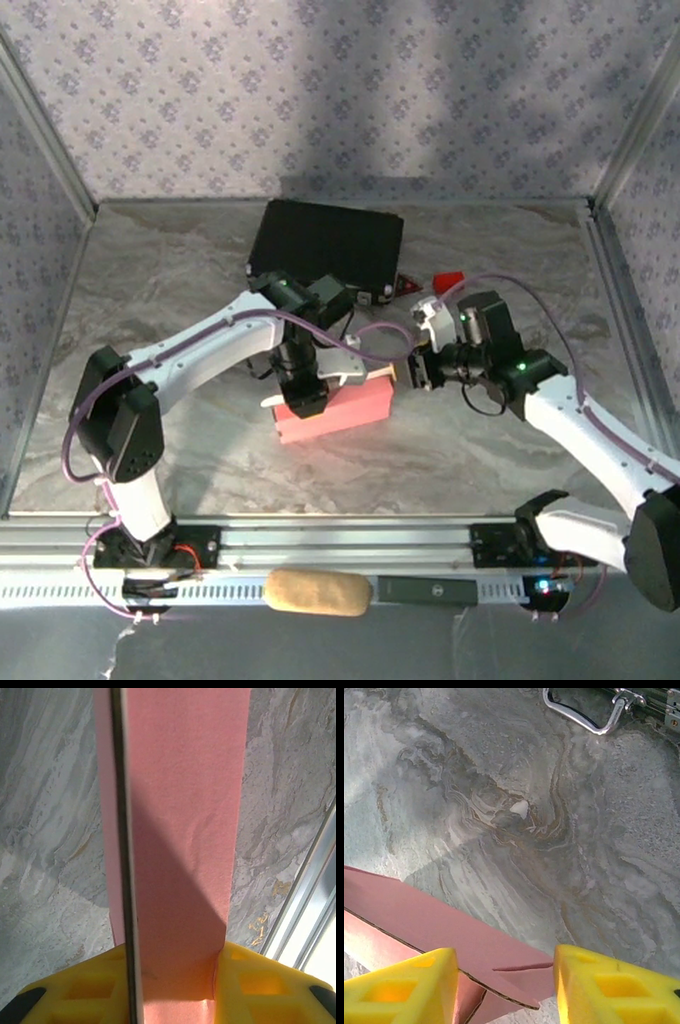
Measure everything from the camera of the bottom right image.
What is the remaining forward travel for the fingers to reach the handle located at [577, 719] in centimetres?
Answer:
~25.6 centimeters
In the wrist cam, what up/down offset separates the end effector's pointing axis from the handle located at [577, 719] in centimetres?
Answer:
up 6.7 centimeters
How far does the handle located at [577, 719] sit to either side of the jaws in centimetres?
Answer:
right 7.7 centimeters
